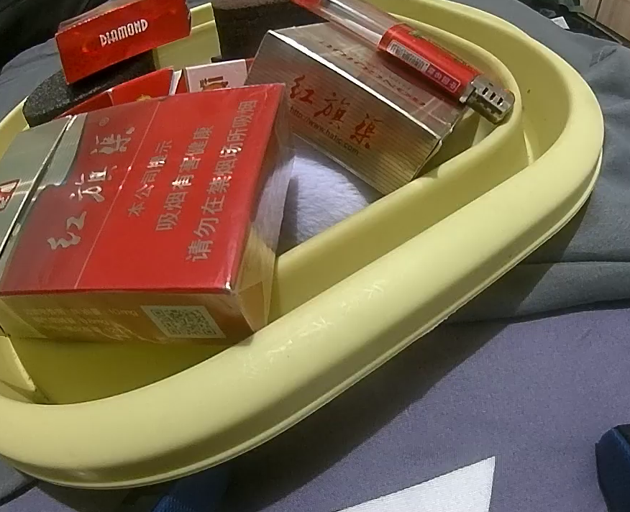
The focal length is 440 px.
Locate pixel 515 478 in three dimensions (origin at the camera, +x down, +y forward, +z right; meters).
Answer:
(0.065, 0.109, 0.056)

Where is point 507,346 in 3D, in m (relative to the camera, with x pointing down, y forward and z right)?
(0.030, 0.140, 0.064)

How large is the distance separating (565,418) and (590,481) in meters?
0.023

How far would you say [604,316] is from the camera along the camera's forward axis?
14.0 centimetres

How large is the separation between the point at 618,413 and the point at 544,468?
0.114 ft

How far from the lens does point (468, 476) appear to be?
11.2 centimetres

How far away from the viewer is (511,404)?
12.6 cm

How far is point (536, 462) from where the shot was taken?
112 mm

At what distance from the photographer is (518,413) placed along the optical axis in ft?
0.408

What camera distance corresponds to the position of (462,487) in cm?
11.0

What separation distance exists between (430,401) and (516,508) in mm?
42

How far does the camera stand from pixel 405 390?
0.435 feet

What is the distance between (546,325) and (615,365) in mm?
30

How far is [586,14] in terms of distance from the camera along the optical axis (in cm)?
165.1

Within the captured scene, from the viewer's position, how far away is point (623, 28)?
57.42 inches

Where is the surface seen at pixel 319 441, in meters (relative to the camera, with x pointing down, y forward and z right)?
(0.053, 0.124, 0.000)
